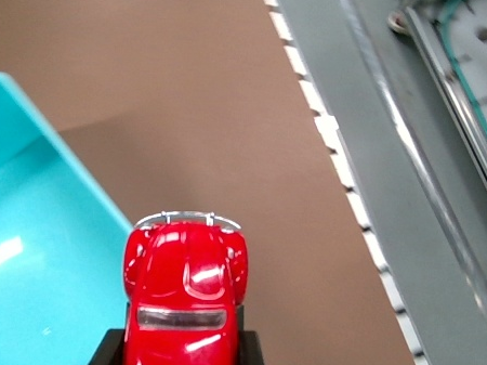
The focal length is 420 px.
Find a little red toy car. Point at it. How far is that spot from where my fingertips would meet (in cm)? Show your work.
Where the fingertips would meet: at (184, 355), depth ≈ 16.4 cm
Little red toy car: at (185, 257), depth ≈ 14.3 cm
Ahead = object depth - fingertip depth = 14.3 - 16.4 = -2.1 cm
Right of the fingertips ≈ 0.2 cm
Down from the fingertips ≈ -4.1 cm
Total distance = sqrt(ahead^2 + right^2 + down^2) = sqrt((-2.1)^2 + 0.2^2 + (-4.1)^2) = 4.6 cm
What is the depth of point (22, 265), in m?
0.373
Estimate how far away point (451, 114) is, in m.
1.106
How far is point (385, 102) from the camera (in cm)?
119.3
